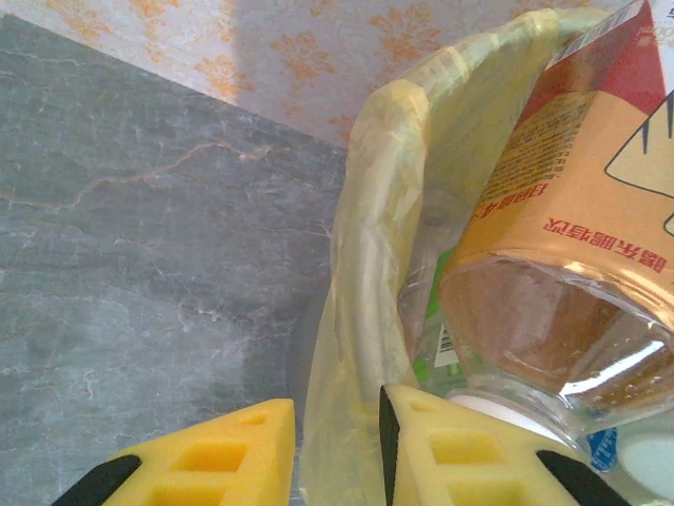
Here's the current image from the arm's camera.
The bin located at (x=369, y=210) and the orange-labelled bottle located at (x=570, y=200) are 5.4 cm apart.
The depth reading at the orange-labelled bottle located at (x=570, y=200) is 11.0 cm.
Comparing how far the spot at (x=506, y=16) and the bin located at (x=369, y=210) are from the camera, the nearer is the bin located at (x=369, y=210).
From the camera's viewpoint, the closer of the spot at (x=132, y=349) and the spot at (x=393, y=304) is the spot at (x=393, y=304).
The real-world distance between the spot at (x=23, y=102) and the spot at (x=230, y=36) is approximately 20.6 cm.
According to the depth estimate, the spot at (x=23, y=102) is 38.3 cm from the camera.
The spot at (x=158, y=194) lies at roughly 39.0 cm from the camera.
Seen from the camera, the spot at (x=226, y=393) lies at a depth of 35.2 cm.
